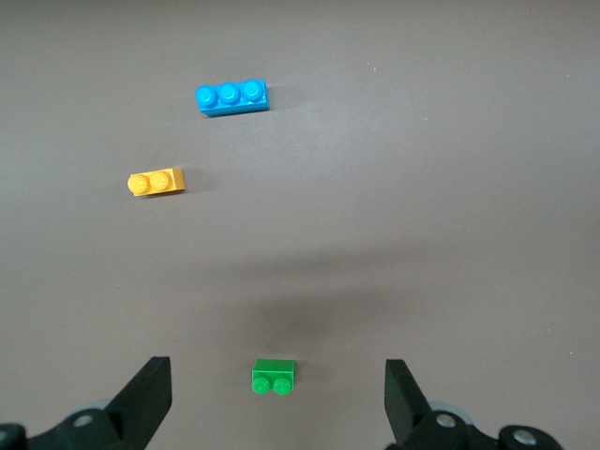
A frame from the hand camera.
To find the yellow block at (165,180) in the image after spotting the green two-stud brick at (272,374), should I look left or right?
(1) right
(2) left
2

If image x increased to the left instead, would the x of the yellow block at (165,180) minus the x of the green two-stud brick at (272,374) be positive or negative?
(1) negative
(2) positive
2

Pulling a blind down over this picture from the top, which disappears first: the green two-stud brick at (272,374) or the blue brick at (230,97)?
(1) the blue brick
(2) the green two-stud brick
1

